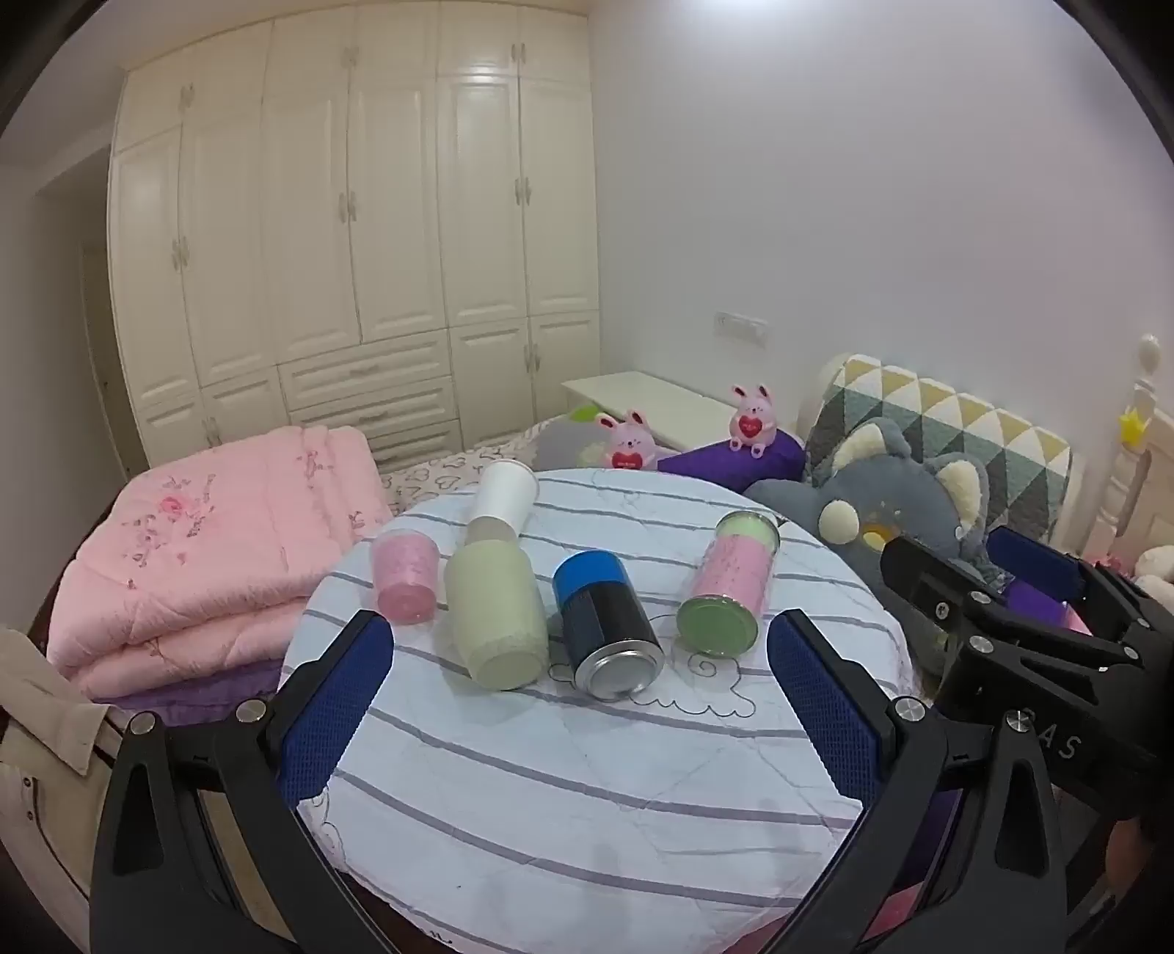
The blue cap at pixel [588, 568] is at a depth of 14.0 inches.
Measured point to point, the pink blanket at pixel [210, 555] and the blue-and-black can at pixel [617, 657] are 35.4 inches apart.
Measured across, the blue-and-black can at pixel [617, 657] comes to 2.4 inches.
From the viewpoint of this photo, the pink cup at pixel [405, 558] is 14.9 inches away.
